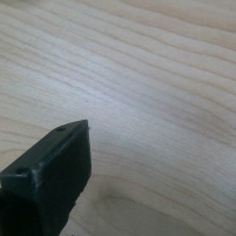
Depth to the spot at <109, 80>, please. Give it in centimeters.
Roughly 13.7 cm.
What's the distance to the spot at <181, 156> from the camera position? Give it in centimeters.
Estimated at 11.3 cm.
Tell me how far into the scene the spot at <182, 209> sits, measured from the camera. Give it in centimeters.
10.3 cm.
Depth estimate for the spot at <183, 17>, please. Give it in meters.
It's 0.151 m away.
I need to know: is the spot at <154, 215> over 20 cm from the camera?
No
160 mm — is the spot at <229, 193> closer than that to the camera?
Yes
